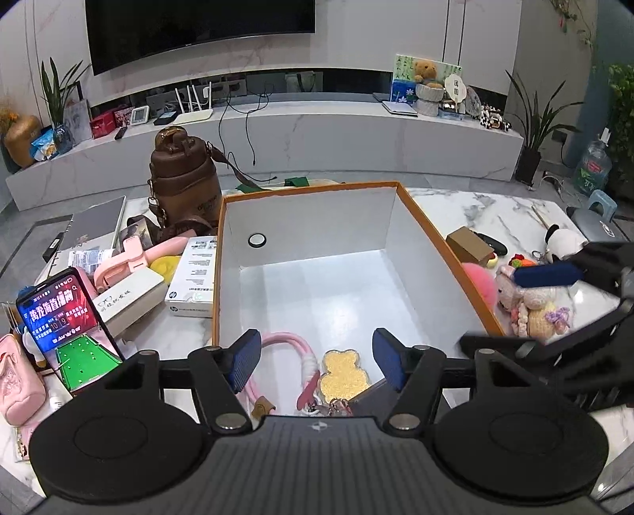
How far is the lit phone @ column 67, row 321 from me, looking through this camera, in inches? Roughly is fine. It's roughly 7 in from the lens.
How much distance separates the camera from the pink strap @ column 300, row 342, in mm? Approximately 307 mm.
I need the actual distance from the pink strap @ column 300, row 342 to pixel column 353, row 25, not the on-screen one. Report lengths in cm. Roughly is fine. About 151 cm apart.
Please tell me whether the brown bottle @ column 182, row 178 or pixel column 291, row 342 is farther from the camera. The brown bottle @ column 182, row 178, it's more distant.
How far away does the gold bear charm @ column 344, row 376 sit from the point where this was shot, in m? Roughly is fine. That's 0.28 m.
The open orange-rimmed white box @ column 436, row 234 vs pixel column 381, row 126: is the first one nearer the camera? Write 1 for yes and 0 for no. 1
